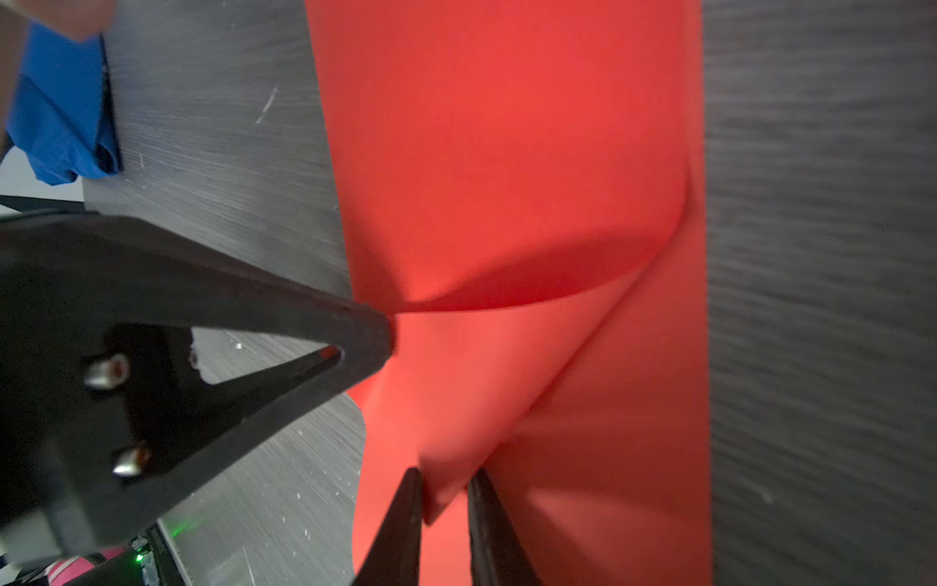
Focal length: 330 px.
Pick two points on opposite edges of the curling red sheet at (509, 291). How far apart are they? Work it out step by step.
Physical size: about 9.6 cm
Endpoints: (354, 295), (704, 288)
Size in pixels = sqrt((704 - 354)^2 + (295 - 288)^2) = 350 px
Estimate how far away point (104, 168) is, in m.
0.269
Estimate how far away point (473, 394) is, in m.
0.084
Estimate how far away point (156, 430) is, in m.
0.078
